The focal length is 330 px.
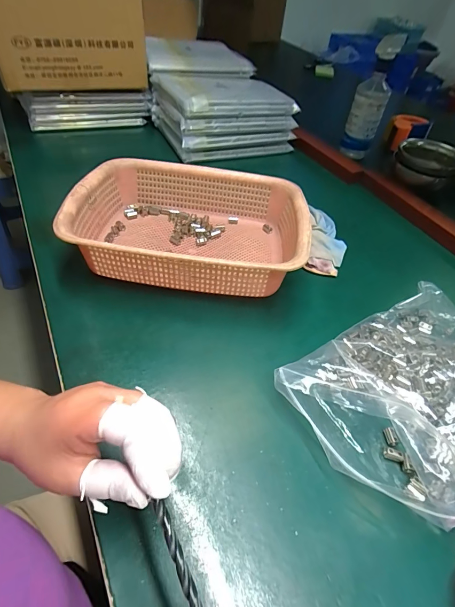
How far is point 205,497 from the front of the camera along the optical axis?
26.9cm

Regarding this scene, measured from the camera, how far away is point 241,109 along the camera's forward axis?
2.165 ft

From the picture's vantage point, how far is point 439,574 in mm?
249

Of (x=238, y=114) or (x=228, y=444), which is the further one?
(x=238, y=114)

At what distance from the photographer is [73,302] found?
0.40 meters

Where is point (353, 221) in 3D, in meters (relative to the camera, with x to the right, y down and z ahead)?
(0.243, -0.158, 0.644)

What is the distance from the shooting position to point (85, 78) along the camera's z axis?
660 mm

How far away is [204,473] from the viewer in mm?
280

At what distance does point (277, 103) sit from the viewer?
682 mm

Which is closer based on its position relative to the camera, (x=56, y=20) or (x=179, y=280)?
(x=179, y=280)

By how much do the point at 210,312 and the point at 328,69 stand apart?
1.26 metres

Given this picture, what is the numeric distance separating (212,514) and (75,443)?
0.437 ft

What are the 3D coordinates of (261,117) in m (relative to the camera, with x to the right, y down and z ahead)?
(0.069, -0.380, 0.686)

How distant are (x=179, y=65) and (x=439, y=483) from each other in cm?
83.0

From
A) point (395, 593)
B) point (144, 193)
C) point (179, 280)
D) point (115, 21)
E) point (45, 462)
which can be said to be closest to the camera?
point (45, 462)

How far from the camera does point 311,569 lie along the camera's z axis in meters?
0.24

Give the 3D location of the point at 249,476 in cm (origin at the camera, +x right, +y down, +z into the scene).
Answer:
(1.8, 14.6, 28.2)

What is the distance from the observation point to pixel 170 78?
71.3 cm

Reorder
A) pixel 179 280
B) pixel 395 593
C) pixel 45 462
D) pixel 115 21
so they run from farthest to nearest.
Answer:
pixel 115 21
pixel 179 280
pixel 395 593
pixel 45 462

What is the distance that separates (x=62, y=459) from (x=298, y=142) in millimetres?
743

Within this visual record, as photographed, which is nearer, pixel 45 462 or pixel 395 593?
pixel 45 462

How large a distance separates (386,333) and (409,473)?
15.0cm

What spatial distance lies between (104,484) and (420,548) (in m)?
0.24
